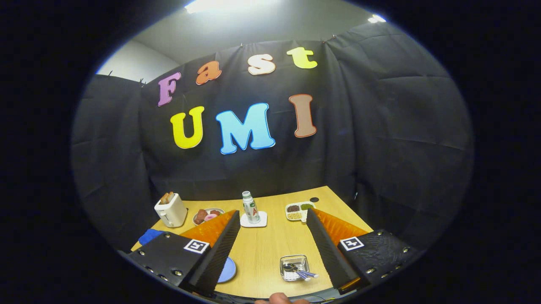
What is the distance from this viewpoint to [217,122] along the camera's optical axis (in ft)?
2.672

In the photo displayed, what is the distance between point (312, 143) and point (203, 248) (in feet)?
2.799

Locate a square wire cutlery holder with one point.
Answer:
(294, 268)

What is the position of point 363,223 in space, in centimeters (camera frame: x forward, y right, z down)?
(43.7, 38.4, 32.5)

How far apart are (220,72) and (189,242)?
1.073 metres

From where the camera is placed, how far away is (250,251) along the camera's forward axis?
0.412m

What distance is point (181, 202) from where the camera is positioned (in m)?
0.684

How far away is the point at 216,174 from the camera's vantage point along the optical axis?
0.872 meters

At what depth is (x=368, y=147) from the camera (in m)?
0.694

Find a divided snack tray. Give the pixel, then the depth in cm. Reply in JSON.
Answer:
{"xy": [299, 211], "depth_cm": 63.9}

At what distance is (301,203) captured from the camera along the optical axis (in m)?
0.718

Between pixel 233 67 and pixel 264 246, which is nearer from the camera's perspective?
pixel 264 246

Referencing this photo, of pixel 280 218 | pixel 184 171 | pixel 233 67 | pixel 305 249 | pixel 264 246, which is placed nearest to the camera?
pixel 305 249

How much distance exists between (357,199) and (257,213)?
2.289ft

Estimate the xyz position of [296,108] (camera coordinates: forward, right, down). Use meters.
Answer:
(0.805, 0.141, -0.349)

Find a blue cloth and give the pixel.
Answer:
(149, 236)

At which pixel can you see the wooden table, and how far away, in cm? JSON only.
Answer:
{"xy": [270, 249], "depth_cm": 41.9}

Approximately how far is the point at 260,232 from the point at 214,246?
562 millimetres

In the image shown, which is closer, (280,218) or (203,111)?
(280,218)

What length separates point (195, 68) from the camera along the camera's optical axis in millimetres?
732

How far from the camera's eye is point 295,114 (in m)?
0.811

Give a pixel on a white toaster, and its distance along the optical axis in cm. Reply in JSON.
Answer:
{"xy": [171, 210], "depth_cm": 52.9}

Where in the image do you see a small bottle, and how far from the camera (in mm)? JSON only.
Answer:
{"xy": [251, 208], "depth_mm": 581}
